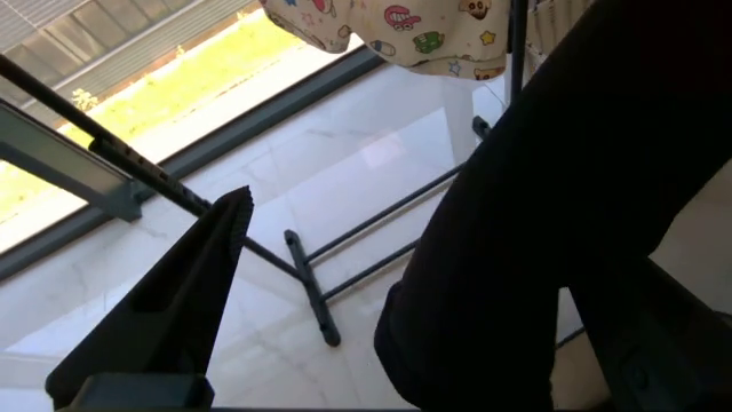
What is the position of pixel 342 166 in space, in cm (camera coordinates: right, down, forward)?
(-6.8, -15.4, 136.1)

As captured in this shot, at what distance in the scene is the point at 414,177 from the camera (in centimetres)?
125.6

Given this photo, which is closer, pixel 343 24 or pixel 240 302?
pixel 343 24

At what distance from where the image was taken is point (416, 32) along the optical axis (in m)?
0.56

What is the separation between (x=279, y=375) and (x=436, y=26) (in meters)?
0.97

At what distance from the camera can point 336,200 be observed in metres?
1.30

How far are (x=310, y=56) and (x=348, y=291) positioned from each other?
3.224ft

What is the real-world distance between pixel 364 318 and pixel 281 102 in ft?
3.09

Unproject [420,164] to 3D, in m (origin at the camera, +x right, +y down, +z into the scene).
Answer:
(0.200, -0.152, 1.271)

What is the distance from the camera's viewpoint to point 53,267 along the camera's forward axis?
5.057ft

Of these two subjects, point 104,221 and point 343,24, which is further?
point 104,221

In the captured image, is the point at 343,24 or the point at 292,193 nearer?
the point at 343,24

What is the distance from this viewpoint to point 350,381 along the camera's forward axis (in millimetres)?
1006

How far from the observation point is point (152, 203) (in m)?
1.53

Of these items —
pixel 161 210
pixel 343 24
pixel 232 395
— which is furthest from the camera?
pixel 161 210

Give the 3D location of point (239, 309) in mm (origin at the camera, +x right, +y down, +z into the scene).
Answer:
(-390, 323, 1202)

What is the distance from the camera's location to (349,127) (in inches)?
56.46

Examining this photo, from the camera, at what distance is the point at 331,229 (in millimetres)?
1256

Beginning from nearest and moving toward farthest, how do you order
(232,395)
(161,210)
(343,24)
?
1. (343,24)
2. (232,395)
3. (161,210)

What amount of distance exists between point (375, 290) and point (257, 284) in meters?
0.40

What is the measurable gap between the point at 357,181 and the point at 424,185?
238 millimetres

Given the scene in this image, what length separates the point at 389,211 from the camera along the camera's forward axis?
1.22 metres

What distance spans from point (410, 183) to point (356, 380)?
623mm
